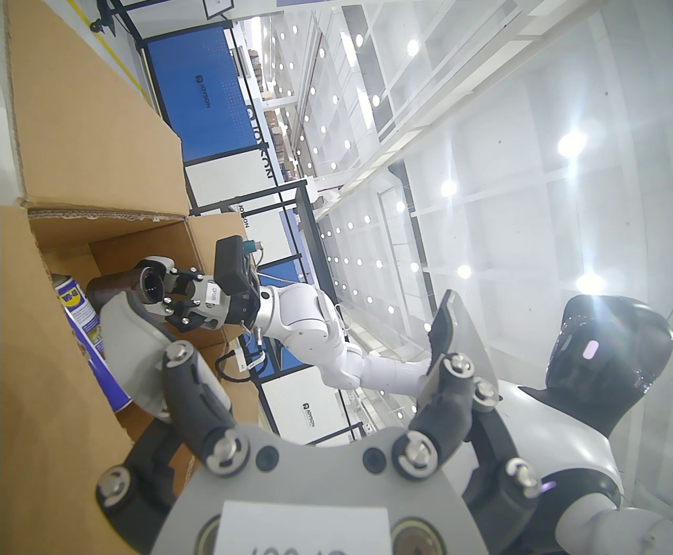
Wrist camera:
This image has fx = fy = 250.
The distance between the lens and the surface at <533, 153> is 370.1 centimeters.
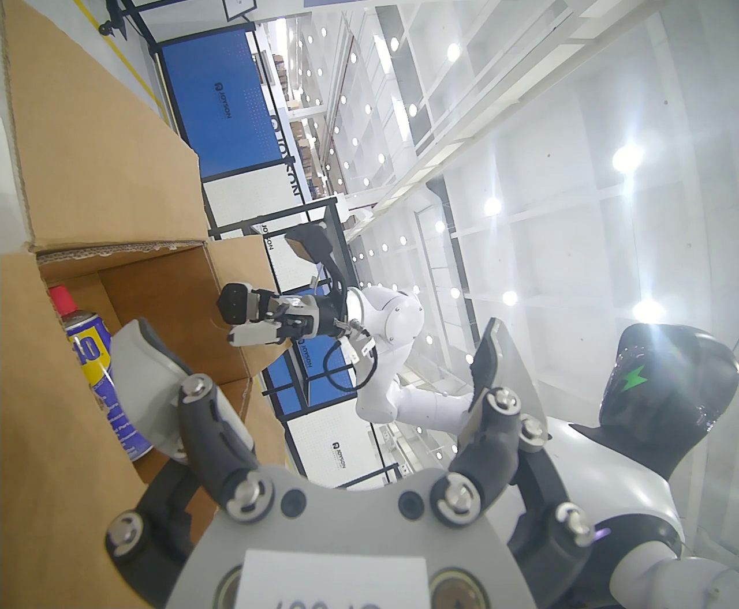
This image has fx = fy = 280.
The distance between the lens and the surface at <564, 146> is 383.3 centimeters.
